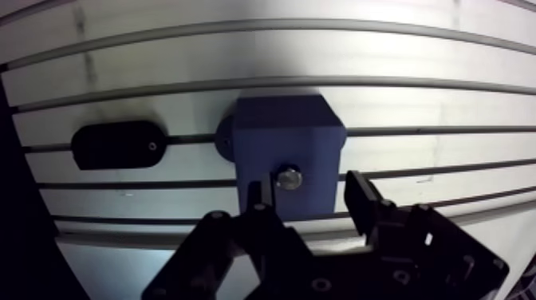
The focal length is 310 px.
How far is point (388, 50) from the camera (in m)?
0.241
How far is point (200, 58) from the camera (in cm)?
24.6
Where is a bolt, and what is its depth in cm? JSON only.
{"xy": [289, 181], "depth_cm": 21.2}
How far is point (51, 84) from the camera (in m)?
0.250
